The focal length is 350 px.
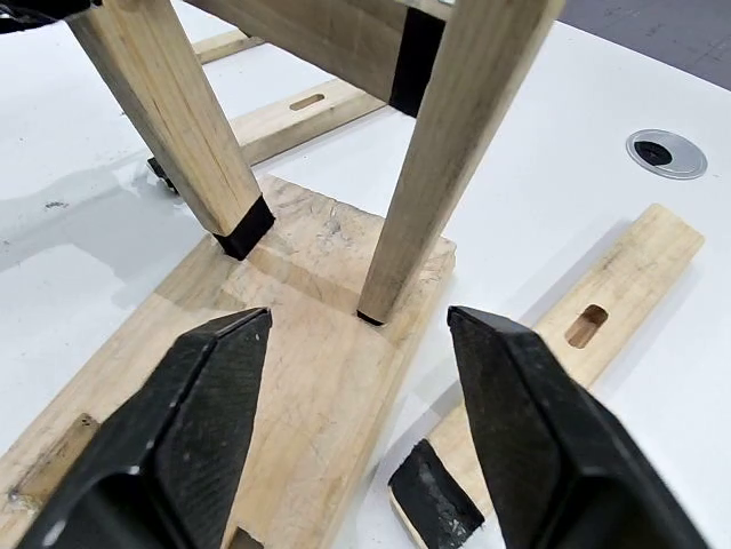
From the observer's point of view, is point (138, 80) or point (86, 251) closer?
point (138, 80)

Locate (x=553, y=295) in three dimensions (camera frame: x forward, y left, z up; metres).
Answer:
(0.207, -0.114, 0.000)

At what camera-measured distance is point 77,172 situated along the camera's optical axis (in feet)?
0.90

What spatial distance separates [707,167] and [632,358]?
185 mm

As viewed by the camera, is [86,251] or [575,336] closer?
[575,336]

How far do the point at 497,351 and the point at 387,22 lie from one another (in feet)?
0.27

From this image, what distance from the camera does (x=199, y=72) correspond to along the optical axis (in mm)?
135

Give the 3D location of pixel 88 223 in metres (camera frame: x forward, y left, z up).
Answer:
(0.246, 0.195, 0.051)

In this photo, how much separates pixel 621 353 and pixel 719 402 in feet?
0.16

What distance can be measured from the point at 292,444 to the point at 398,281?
0.08 metres

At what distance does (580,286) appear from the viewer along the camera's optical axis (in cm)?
18.4

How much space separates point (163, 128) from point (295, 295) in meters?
0.09

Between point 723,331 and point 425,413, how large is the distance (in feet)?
0.58

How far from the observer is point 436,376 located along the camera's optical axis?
18.5cm

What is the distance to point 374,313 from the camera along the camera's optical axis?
165 mm

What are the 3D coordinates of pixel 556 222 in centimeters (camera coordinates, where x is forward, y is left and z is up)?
(23.4, -13.1, 4.9)

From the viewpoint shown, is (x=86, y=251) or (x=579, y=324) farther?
(x=86, y=251)

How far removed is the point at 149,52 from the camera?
0.388 feet

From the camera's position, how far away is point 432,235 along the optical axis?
11.4 centimetres

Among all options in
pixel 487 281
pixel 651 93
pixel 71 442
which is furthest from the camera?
pixel 651 93

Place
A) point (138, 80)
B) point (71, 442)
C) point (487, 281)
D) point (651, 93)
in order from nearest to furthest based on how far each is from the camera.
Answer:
point (138, 80)
point (71, 442)
point (487, 281)
point (651, 93)

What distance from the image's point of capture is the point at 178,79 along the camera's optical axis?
0.13m

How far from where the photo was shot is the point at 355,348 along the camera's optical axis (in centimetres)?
16.6
